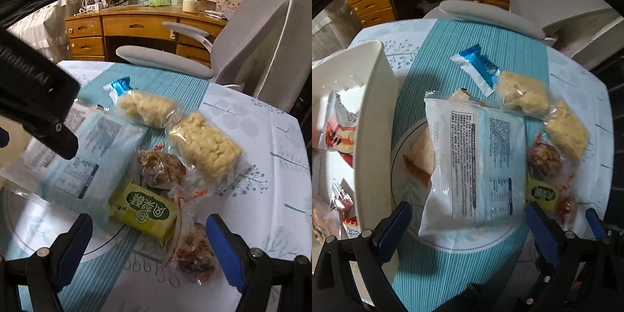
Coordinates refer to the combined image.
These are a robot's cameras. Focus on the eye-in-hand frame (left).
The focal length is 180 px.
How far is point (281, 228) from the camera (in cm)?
16.8
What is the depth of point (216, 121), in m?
0.26
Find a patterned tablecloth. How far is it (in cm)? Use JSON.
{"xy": [265, 200], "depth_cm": 18.9}
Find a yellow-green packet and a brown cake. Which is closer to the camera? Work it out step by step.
Yellow-green packet: at (145, 212), depth ~ 15.7 cm
Brown cake: at (163, 168), depth ~ 19.0 cm
Comparison: 15.7 < 19.0
Closer to the camera: yellow-green packet
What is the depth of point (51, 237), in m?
0.16
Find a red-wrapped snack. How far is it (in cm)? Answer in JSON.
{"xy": [195, 253], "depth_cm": 14.3}
